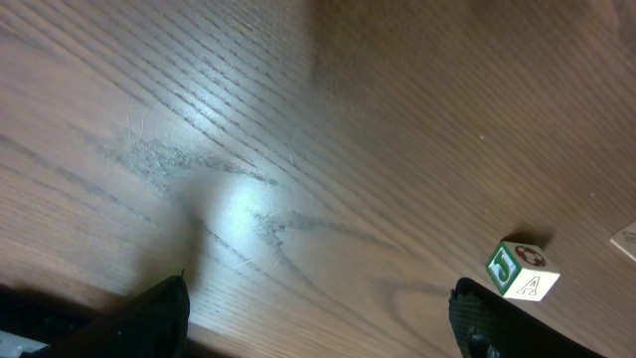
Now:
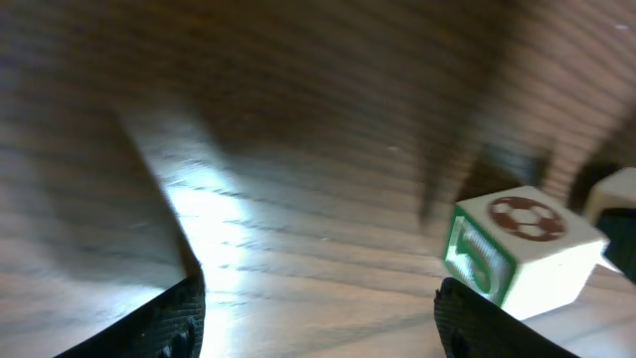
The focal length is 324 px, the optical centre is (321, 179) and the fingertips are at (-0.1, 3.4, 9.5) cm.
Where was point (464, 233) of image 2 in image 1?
[502, 254]
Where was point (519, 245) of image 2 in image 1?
[524, 264]
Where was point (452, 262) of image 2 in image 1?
[490, 267]
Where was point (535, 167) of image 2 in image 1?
[542, 239]
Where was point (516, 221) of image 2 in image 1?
[526, 256]
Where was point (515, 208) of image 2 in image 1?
[527, 251]
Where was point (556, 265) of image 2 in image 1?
[538, 276]
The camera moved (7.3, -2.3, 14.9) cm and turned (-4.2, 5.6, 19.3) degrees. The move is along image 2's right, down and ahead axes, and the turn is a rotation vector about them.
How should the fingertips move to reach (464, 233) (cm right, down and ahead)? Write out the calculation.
Match in image 1: (502, 254)
Lens distortion: small
With the camera's turn undone = (502, 254) rotated by (4.2, -5.6, -19.3) degrees = (472, 172)
Shift in y = 172 − 233 = -61 px
Pixels from centre = 172 − 179 = -7 px
Depth = (focal length × move down − pixels from centre × move ahead) ÷ shift = (324 × (-2.3) − (-7) × 14.9) ÷ (-61) = (-745.2 − (-104.3)) ÷ (-61) = -640.9 ÷ (-61) = 10.5 cm
Right of the camera = (x − centre x) × depth ÷ focal length = (464 − 321) × 10.5 ÷ 324 = 4.6 cm
Down from the camera = (y − centre y) × depth ÷ focal length = (233 − 179) × 10.5 ÷ 324 = 1.8 cm
From the fingertips = (right, down, depth) − fingertips = (4.6, 1.8, 10.5) − (-0.1, 3.4, 9.5) = (4.7, -1.6, 1.0) cm
Between the fingers? no
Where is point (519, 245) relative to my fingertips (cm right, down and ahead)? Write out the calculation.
Match in image 1: (524, 264)
Lens distortion: small
With the camera's turn undone = (524, 264) rotated by (4.2, -5.6, -19.3) degrees = (493, 174)
Shift in y = 174 − 245 = -71 px
Pixels from centre = 174 − 179 = -5 px
Depth = (focal length × move down − pixels from centre × move ahead) ÷ shift = (324 × (-2.3) − (-5) × 14.9) ÷ (-71) = (-745.2 − (-74.5)) ÷ (-71) = -670.7 ÷ (-71) = 9.4 cm
Right of the camera = (x − centre x) × depth ÷ focal length = (519 − 321) × 9.4 ÷ 324 = 5.7 cm
Down from the camera = (y − centre y) × depth ÷ focal length = (245 − 179) × 9.4 ÷ 324 = 1.9 cm
From the fingertips = (right, down, depth) − fingertips = (5.7, 1.9, 9.4) − (-0.1, 3.4, 9.5) = (5.8, -1.5, -0.1) cm
Between the fingers? no
